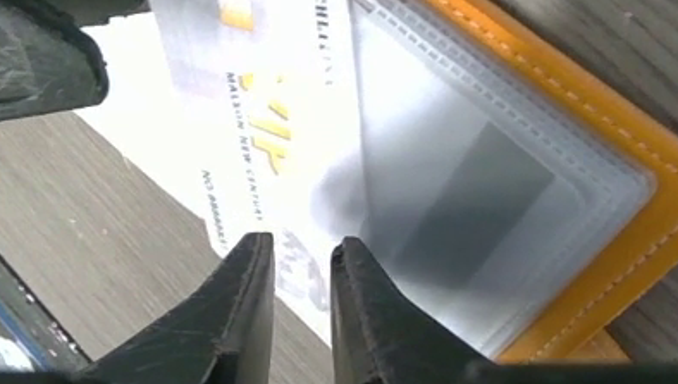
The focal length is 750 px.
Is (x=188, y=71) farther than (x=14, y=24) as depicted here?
Yes

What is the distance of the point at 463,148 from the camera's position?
0.398 feet

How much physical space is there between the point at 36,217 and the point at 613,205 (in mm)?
253

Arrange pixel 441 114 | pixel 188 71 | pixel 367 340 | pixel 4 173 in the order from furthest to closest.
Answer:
pixel 4 173, pixel 188 71, pixel 441 114, pixel 367 340

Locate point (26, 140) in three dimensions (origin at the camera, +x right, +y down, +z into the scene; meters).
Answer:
(-0.114, -0.019, 0.265)

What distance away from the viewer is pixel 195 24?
13.9cm

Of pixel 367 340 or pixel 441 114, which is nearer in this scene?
pixel 367 340

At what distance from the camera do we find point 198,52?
0.14m

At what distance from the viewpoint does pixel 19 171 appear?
28.7 cm

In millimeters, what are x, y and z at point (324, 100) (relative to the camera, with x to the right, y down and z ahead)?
(-3, -16, 130)

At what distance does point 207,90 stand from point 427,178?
0.05 m

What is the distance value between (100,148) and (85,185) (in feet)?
0.10

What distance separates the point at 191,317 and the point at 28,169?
0.21 m

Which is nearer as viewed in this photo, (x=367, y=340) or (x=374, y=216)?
(x=367, y=340)

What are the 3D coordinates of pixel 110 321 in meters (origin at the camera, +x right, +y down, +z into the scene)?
(-0.096, 0.054, 0.313)

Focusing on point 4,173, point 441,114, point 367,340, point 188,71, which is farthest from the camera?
point 4,173

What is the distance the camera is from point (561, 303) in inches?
5.06

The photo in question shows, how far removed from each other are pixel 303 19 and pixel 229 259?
0.04 metres

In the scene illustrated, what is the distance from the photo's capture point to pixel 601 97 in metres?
0.11

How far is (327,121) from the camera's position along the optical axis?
13.2cm

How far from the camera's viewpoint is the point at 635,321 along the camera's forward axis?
0.425ft

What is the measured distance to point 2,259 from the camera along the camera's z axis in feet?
1.24
